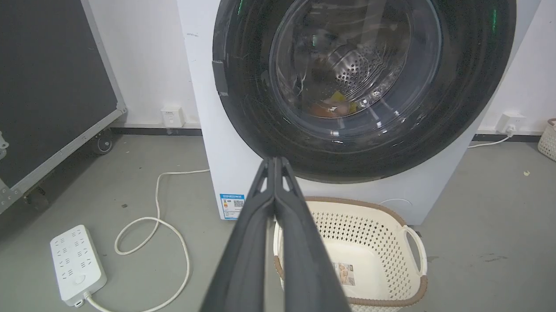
Judging by eye, the spot at pixel (105, 147) is 104 centimetres from the camera.
The distance from the camera to the spot at pixel (155, 114) is 111 centimetres.
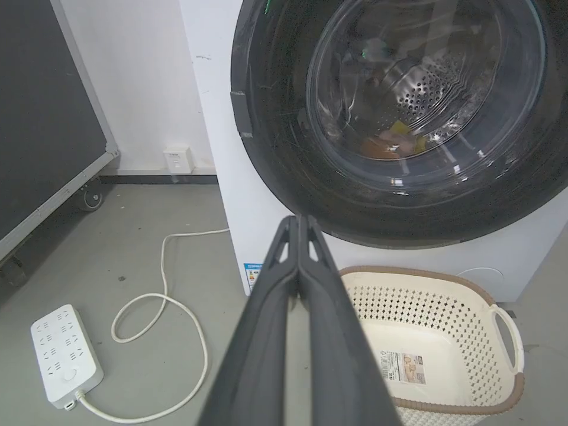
Judging by eye, the spot at pixel (362, 62) is 39 centimetres from the camera.
The distance from the camera to the spot at pixel (296, 202) is 47 centimetres.
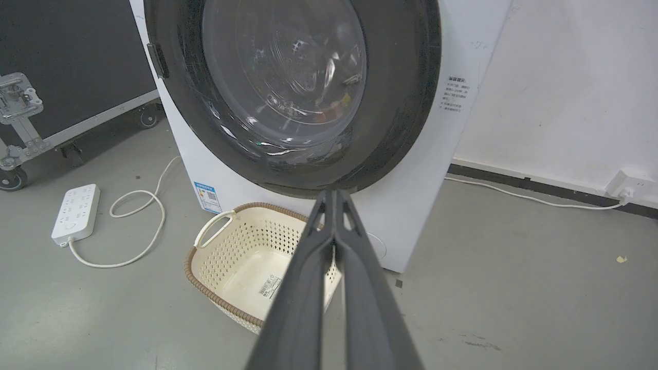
Judging by eye, the spot at pixel (253, 110) is 52 centimetres from the camera.
The distance from the camera to the spot at pixel (335, 322) is 56 centimetres.
